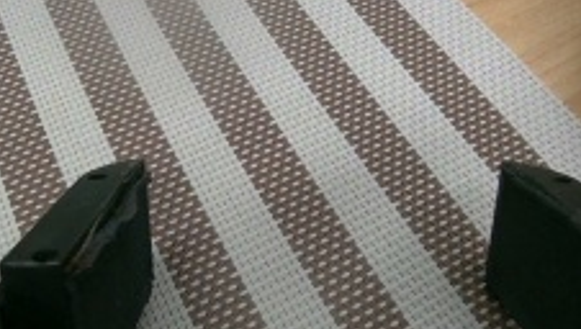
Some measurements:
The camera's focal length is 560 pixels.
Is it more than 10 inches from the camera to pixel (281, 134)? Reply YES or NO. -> NO
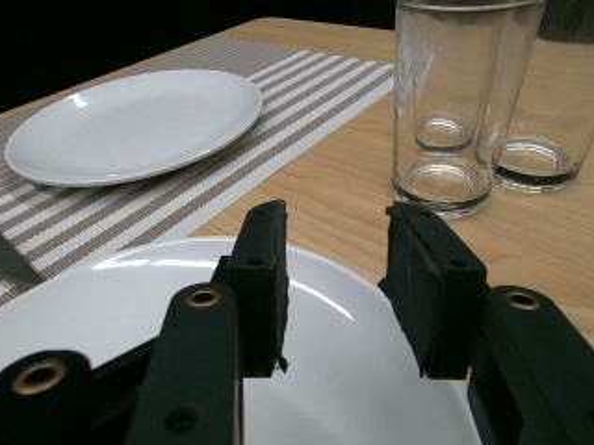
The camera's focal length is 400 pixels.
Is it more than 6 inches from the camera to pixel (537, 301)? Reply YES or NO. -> NO
